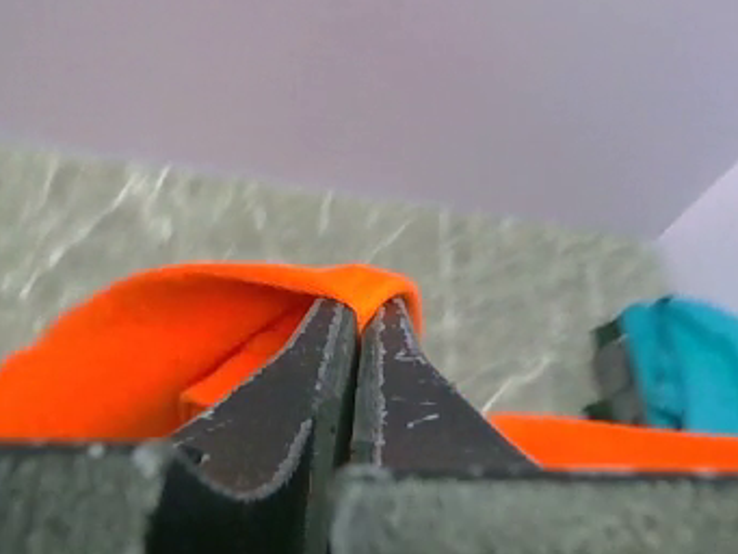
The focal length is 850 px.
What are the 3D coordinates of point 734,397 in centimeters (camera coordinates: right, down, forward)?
(37.9, 12.4, 87.3)

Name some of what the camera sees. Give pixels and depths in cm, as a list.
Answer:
- bright turquoise cloth (730, 368): 89.0 cm

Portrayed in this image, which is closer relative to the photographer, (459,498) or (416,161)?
(459,498)

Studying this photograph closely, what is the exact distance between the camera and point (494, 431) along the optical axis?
0.086 meters

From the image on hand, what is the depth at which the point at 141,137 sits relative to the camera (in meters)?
0.806

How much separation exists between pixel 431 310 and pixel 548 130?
0.790 ft

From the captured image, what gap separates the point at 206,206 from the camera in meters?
0.833

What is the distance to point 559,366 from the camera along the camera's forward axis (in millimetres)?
927

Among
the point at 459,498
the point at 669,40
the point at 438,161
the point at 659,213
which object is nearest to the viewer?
the point at 459,498

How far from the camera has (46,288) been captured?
706mm

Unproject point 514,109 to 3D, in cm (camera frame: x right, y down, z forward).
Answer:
(15.4, -17.8, 88.4)

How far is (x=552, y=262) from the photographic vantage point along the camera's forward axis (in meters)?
1.031

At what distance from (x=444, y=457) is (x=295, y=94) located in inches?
29.59

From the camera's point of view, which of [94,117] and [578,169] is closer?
[94,117]

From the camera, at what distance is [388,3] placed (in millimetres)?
734

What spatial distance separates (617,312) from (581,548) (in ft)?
3.424

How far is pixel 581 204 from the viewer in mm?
1058

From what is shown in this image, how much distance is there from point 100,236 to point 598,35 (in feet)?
1.683
